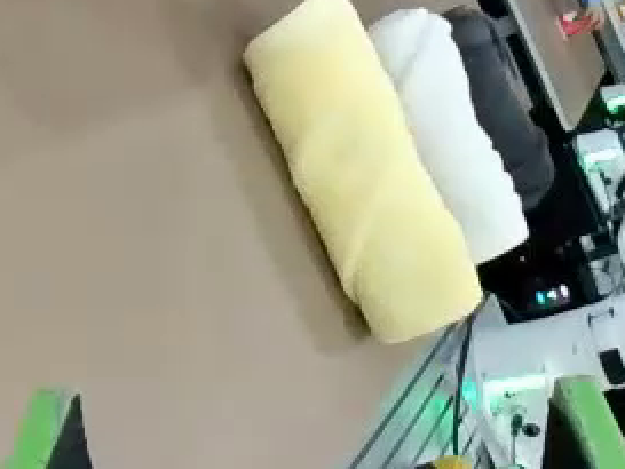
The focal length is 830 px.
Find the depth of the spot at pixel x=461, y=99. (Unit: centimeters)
Roughly 63.4 cm.
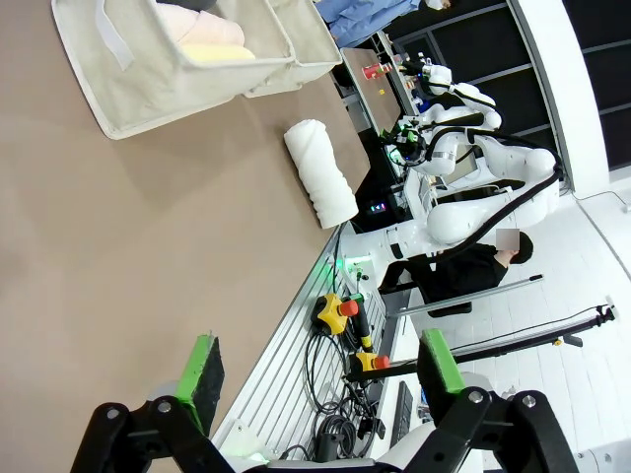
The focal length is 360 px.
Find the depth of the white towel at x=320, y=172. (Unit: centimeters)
Roughly 65.7 cm.
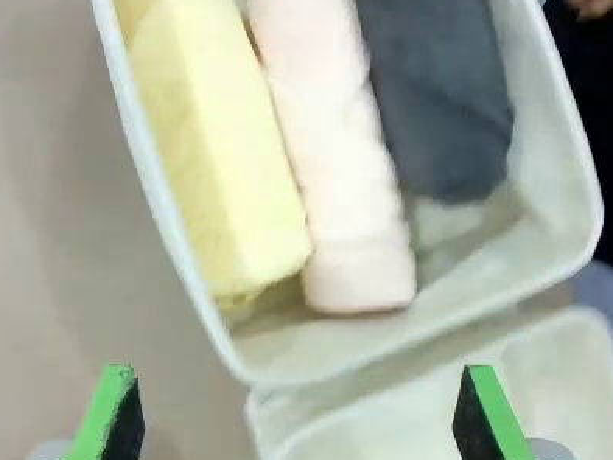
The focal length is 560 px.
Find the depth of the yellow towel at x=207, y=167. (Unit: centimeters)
Roughly 29.6 cm.
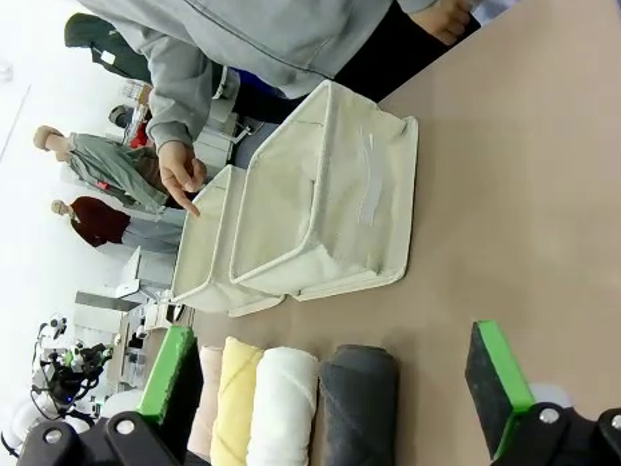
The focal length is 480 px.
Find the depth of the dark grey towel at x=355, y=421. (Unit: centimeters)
Roughly 45.7 cm.
